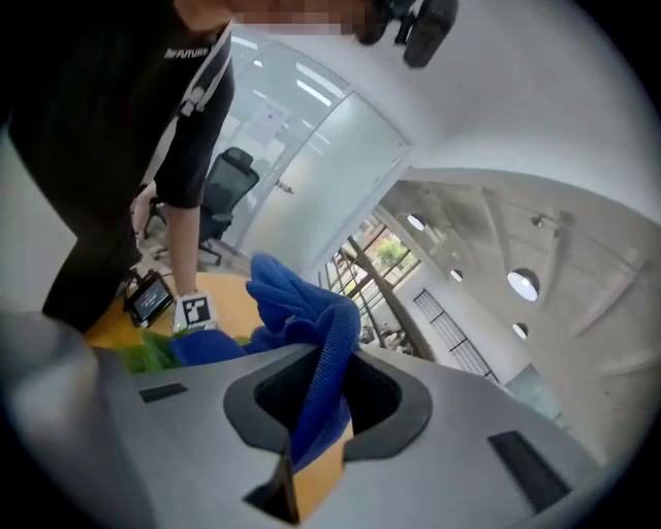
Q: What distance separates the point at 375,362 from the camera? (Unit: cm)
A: around 7.2 centimeters
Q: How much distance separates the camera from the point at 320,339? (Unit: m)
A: around 0.096 meters
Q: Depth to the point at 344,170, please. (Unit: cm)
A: around 157.0 centimeters
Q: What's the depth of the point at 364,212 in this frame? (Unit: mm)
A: around 1769 millimeters
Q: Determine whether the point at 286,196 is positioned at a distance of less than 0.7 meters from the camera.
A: no
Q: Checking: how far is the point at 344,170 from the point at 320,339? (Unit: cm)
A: around 184.1 centimeters
